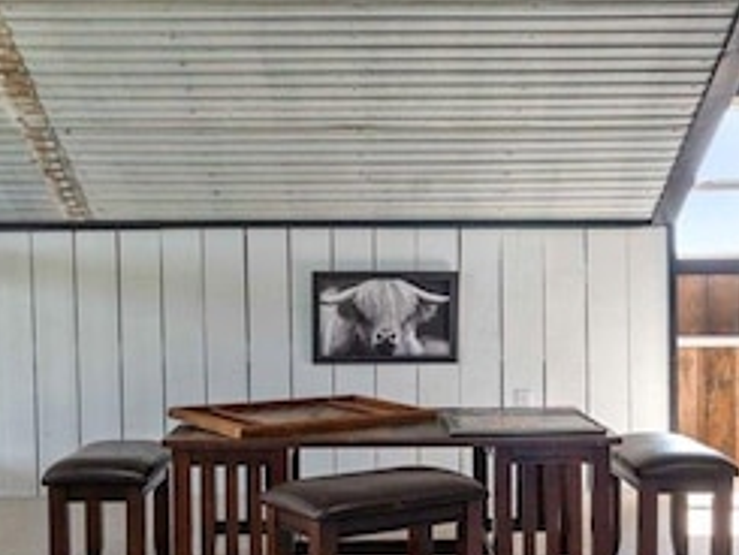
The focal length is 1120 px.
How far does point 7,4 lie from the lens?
172 inches

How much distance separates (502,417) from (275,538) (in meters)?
1.21

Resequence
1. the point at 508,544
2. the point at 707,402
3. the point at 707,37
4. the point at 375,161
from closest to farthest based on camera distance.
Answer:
the point at 508,544
the point at 707,37
the point at 375,161
the point at 707,402

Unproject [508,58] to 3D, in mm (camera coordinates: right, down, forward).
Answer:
(590, -930, 4772)

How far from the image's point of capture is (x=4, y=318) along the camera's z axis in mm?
5916

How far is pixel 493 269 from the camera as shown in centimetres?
595

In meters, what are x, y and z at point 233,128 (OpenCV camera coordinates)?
(-0.62, -0.69, 5.17)

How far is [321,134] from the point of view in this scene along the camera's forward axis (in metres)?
5.22

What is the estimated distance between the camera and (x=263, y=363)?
593cm

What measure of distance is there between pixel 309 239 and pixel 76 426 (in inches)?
61.8

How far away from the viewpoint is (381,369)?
5.96 metres

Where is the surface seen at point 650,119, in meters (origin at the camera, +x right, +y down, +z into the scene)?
(1.29, -0.73, 5.15)

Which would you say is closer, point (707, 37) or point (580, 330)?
point (707, 37)

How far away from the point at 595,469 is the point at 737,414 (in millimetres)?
2725

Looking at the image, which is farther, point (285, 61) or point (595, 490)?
point (285, 61)

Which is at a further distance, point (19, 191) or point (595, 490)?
point (19, 191)

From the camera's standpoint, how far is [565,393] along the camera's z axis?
5.97m

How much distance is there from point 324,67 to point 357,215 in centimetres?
126

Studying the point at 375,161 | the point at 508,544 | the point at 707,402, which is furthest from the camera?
the point at 707,402

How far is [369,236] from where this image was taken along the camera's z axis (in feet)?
19.5

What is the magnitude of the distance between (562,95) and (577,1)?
0.62 m

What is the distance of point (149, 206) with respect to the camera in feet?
19.0

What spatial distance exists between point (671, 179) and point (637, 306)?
74 centimetres
